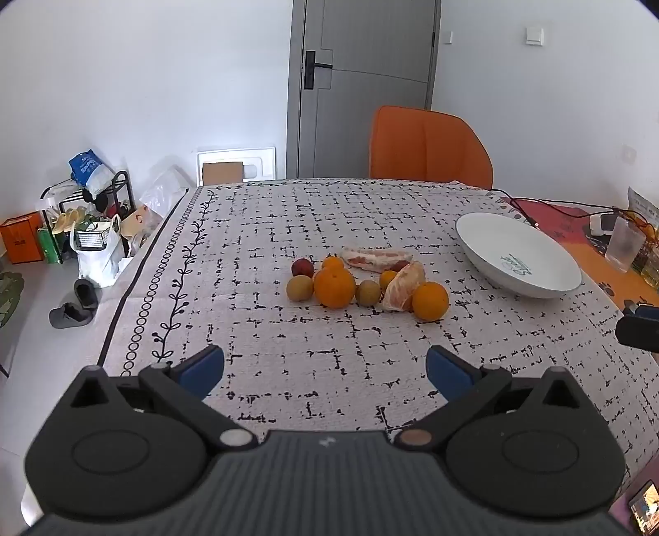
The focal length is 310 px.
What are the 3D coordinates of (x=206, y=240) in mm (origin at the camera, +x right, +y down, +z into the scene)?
(-161, -46, 387)

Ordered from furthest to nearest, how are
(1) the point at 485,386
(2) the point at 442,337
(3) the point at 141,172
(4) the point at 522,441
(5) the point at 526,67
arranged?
1. (3) the point at 141,172
2. (5) the point at 526,67
3. (2) the point at 442,337
4. (1) the point at 485,386
5. (4) the point at 522,441

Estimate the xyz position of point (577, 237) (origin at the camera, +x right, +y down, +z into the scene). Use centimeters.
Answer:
(59.0, -8.9, 53.6)

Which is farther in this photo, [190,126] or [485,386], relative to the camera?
[190,126]

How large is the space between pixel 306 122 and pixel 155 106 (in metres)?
0.90

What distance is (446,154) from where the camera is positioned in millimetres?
899

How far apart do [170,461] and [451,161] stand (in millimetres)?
1052

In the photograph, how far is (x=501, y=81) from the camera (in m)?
1.01

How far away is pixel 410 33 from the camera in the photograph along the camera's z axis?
1.34m

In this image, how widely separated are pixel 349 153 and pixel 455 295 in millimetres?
1610

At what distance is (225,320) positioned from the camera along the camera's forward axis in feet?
0.89

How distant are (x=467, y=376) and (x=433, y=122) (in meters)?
0.99

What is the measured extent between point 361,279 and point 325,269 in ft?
0.20

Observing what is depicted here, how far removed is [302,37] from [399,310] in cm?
166.6

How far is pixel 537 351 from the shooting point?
0.25 meters

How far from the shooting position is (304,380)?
0.23m

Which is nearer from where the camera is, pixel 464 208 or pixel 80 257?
pixel 464 208

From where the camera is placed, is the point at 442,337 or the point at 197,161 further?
the point at 197,161

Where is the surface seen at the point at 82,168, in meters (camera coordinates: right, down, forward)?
(-1.368, -0.597, 1.226)

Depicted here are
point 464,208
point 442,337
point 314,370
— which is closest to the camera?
point 314,370

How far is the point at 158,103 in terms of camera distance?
4.404 ft

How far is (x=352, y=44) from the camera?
1356 millimetres

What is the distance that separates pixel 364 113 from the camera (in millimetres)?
1619
